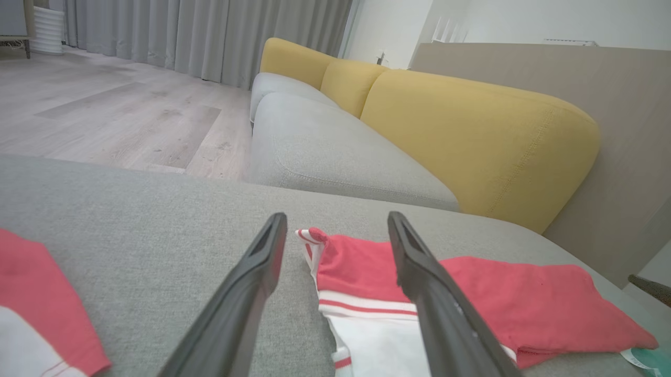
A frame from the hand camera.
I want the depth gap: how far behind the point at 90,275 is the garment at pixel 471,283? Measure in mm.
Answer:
Approx. 88 mm
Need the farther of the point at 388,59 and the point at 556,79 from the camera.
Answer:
The point at 388,59
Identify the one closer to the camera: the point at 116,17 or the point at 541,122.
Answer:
The point at 541,122
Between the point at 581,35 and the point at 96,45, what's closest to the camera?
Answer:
The point at 581,35
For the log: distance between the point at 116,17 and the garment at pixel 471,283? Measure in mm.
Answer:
Approx. 3923 mm
